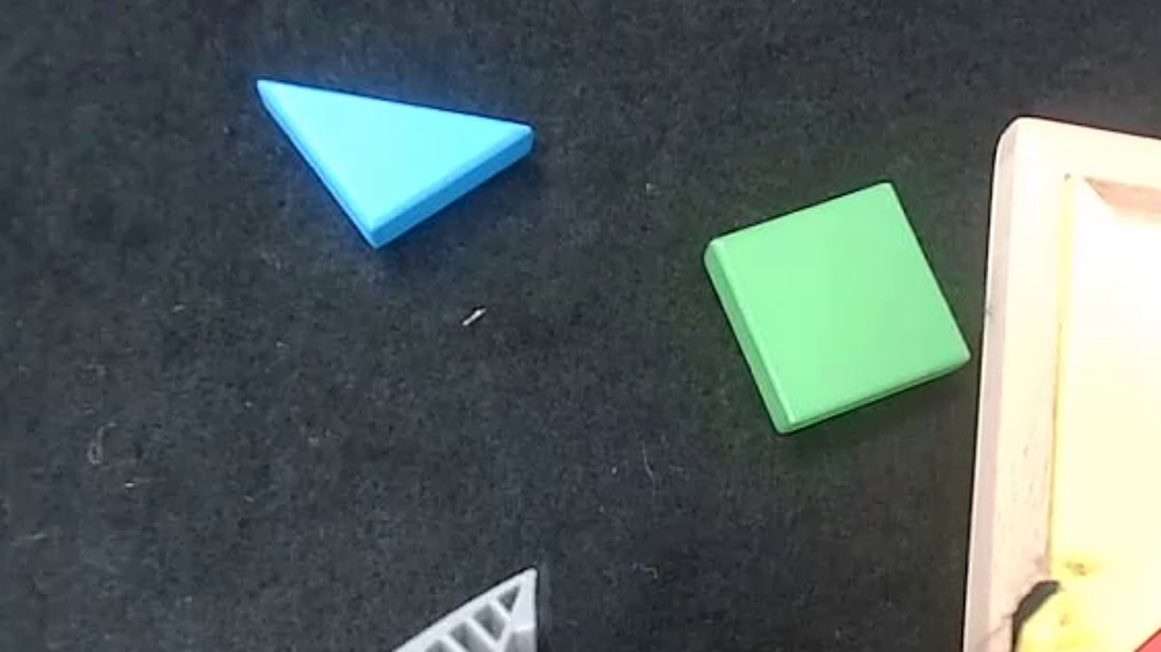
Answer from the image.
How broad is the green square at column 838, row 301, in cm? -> 3.6 cm
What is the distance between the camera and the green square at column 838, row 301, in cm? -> 16.1 cm
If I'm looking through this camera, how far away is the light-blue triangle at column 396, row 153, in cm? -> 16.2 cm
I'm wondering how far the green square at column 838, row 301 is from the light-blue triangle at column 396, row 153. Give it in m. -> 0.080 m
